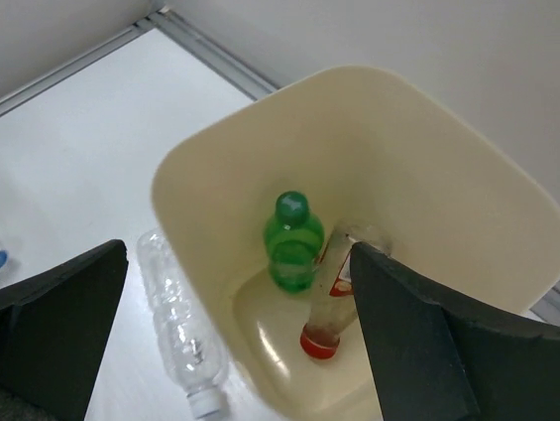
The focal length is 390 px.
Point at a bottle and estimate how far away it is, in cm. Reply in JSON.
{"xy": [294, 231], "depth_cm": 35.6}
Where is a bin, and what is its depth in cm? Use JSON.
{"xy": [352, 137], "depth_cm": 33.5}
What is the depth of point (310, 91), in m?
0.295
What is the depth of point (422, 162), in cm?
30.2
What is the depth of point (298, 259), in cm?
38.1
